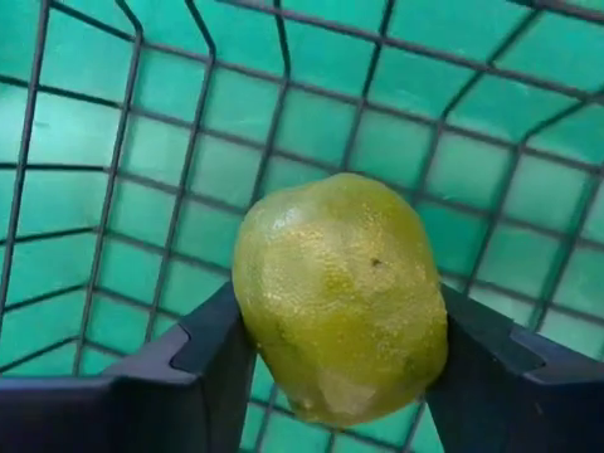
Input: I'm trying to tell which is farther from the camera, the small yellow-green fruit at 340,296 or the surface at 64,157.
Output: The surface at 64,157
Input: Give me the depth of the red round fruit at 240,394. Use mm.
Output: No red round fruit in view, so I can't say.
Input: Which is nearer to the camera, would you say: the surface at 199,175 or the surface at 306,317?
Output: The surface at 306,317
